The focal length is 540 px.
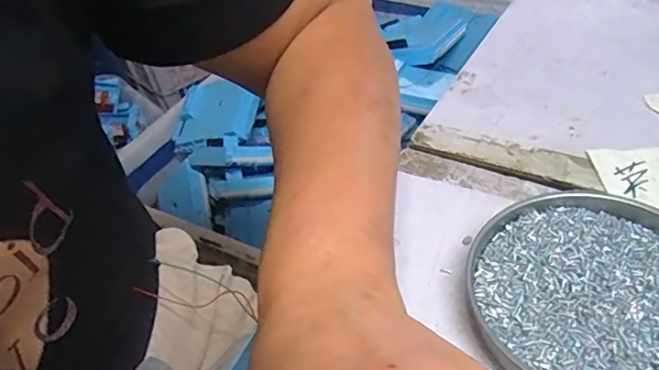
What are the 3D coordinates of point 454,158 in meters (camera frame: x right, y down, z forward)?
(0.093, -0.019, 0.396)

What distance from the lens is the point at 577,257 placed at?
30.5 centimetres

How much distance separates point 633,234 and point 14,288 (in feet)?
1.037

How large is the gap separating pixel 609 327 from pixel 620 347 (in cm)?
1.3

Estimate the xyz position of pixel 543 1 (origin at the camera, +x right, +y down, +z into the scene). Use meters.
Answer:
(0.234, -0.201, 0.582)

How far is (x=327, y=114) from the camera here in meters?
0.271

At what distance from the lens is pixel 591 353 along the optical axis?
0.263m

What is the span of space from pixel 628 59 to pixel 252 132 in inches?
23.34

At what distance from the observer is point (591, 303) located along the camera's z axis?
287 mm

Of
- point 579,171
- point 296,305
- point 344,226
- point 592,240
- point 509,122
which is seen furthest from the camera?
point 509,122

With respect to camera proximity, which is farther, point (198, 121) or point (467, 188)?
point (198, 121)

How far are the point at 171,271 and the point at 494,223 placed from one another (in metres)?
0.240

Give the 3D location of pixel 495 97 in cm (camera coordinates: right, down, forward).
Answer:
(13.9, -7.3, 44.5)

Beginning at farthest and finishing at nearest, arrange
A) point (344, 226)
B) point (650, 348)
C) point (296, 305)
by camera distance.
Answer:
point (650, 348), point (344, 226), point (296, 305)

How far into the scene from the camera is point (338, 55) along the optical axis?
297 mm

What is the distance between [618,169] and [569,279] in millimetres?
107

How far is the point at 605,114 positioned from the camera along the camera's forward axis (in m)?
0.407

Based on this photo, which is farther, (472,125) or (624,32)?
(624,32)

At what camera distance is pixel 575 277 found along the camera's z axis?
29.8cm

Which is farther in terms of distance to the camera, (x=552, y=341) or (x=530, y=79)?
(x=530, y=79)

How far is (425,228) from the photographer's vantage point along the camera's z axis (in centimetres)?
36.2

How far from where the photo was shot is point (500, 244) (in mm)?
317

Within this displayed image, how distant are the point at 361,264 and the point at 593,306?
0.515ft
